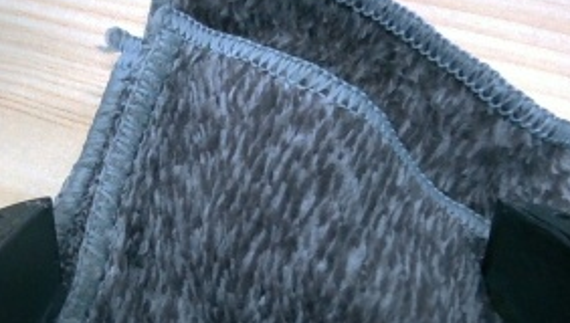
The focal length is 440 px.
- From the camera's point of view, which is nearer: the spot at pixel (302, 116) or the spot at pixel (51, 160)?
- the spot at pixel (302, 116)
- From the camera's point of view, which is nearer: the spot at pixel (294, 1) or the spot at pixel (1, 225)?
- the spot at pixel (1, 225)
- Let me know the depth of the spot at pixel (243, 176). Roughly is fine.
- 3 in
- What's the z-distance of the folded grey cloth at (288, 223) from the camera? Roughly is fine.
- 3 in
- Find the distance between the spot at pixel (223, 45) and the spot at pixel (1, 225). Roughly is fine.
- 2 in
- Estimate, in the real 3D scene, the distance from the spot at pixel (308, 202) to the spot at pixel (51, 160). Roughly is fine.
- 3 in
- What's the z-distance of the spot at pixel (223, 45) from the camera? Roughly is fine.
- 3 in
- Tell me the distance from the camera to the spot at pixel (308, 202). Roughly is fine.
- 3 in
